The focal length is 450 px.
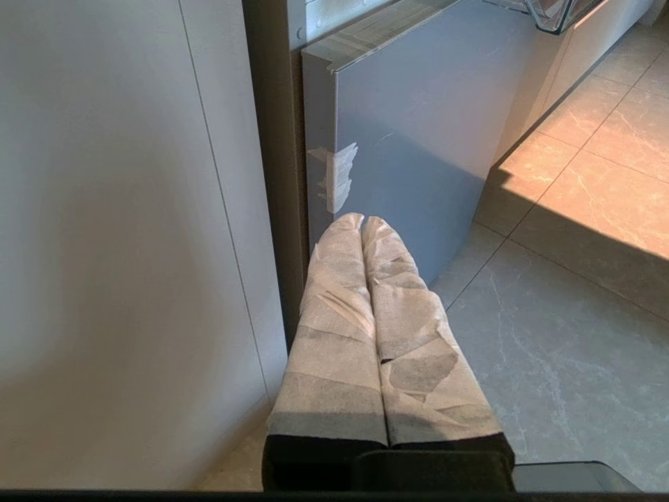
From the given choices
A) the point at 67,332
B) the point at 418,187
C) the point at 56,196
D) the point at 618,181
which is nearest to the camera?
the point at 56,196

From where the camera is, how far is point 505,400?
1.045 metres

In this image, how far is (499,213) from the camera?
1.445 meters

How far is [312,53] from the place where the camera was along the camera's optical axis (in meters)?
0.467

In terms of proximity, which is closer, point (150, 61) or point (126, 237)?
point (150, 61)

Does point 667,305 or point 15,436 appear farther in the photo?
point 667,305

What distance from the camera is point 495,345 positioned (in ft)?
3.741

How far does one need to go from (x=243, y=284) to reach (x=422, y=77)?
1.215ft

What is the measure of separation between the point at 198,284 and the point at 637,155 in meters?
1.672

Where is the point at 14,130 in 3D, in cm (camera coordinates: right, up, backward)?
(-22.4, 8.4, -31.2)

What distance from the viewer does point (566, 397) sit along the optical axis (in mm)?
1054

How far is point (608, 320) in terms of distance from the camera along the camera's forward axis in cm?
119.5

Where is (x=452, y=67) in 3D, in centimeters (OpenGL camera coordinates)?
(16.3, 25.7, -65.1)

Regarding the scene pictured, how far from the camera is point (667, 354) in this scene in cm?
113.2

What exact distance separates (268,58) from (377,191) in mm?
244

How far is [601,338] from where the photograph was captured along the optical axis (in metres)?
1.160

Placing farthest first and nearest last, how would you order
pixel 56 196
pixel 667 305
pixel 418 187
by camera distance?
pixel 667 305 → pixel 418 187 → pixel 56 196

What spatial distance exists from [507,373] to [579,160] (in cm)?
91.5

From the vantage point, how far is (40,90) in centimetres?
31.3

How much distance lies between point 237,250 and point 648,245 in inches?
50.82

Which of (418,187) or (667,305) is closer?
(418,187)

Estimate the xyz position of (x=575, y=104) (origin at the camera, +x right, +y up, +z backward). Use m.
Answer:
(0.952, 0.580, -1.859)

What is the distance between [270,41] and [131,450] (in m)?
0.566
